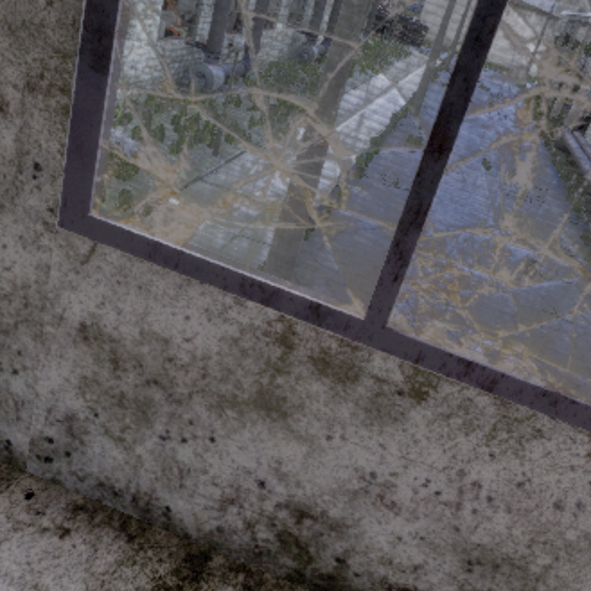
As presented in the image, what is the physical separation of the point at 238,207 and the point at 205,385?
13.3m

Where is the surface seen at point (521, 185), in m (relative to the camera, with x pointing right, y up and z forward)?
(9.63, 4.64, 22.97)

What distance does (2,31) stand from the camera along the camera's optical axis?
4.13 ft

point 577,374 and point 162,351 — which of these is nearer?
point 162,351

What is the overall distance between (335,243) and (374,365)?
1295cm

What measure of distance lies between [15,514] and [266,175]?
51.2 feet

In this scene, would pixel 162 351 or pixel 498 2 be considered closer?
pixel 498 2

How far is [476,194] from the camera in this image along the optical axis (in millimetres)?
20358

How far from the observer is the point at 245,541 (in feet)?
5.73

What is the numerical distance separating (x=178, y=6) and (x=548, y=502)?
93.0 ft

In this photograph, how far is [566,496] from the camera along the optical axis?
136 centimetres

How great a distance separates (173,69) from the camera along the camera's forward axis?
21483 millimetres

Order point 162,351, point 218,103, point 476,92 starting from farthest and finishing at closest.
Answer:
1. point 476,92
2. point 218,103
3. point 162,351

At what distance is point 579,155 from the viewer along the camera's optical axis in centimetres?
2599

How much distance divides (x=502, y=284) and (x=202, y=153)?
30.6 feet

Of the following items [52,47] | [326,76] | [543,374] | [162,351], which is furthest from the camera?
[543,374]

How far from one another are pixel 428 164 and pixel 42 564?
4.57 ft

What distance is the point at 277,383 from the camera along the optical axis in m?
1.47

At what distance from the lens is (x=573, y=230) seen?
1972 centimetres

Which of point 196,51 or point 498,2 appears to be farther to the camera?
point 196,51

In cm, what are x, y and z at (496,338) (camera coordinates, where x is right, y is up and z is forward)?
(438, -90, 1228)

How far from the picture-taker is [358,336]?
135 cm

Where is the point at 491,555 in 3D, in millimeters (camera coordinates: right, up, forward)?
(498, -636, 1511)
